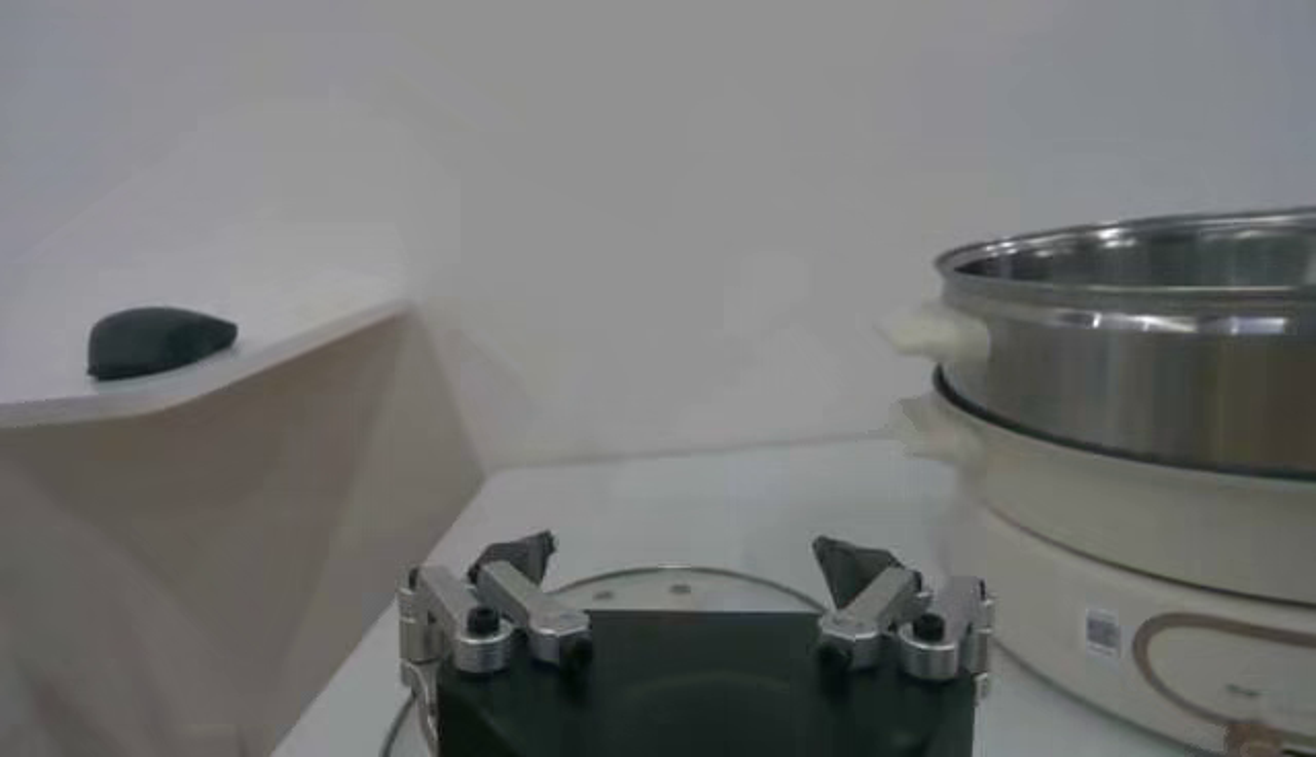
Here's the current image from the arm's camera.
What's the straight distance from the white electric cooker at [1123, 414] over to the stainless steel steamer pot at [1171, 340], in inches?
Approx. 1.4 in
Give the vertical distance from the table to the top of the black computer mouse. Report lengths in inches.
Approx. 9.6 in
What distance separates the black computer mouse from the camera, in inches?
Approx. 17.5 in
